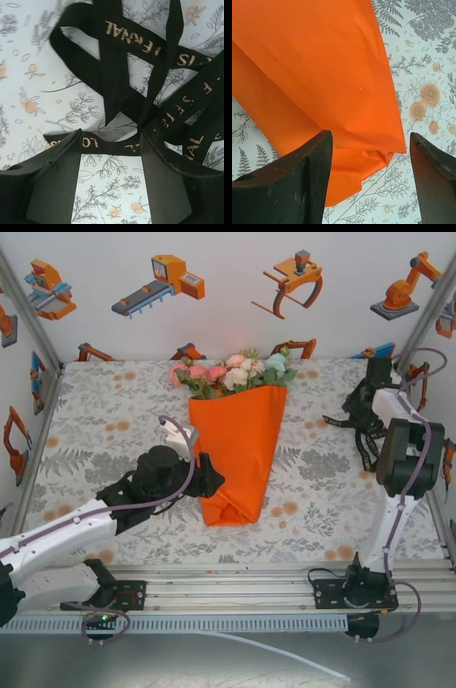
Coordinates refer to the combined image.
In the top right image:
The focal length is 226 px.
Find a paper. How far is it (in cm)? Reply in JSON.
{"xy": [301, 44], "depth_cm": 25.4}
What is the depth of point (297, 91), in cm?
24.0
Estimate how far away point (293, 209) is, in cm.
7.8
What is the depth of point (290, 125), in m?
0.253
